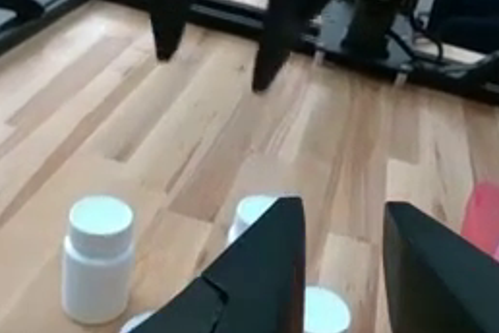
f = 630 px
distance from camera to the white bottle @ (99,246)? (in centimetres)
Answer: Roughly 34.9 cm
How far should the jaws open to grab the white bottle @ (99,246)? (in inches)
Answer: Roughly 1.5 in
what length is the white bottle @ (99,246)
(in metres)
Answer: Roughly 0.079 m
